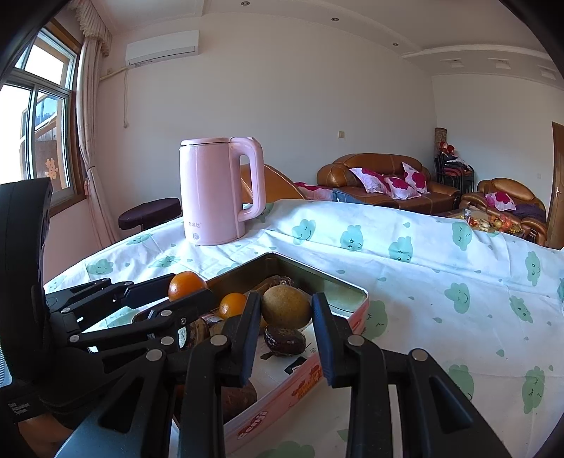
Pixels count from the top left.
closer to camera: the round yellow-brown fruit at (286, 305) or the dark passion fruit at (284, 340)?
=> The round yellow-brown fruit
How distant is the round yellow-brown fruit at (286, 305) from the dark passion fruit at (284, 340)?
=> 0.08 metres
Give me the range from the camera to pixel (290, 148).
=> 2.30 metres
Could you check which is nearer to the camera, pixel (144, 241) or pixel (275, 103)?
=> Pixel (144, 241)
